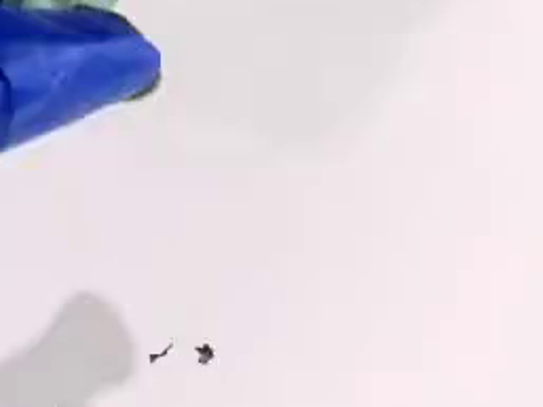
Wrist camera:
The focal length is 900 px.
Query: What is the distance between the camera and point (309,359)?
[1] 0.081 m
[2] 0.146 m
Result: 2
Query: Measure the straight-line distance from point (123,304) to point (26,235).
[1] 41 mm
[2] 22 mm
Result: 2
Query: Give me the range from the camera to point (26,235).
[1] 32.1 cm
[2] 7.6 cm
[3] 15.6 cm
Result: 3
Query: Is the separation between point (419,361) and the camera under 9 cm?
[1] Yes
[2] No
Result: 2
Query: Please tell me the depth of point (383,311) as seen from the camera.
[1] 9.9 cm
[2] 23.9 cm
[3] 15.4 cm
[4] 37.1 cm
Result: 3
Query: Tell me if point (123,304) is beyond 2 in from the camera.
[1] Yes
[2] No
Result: 1
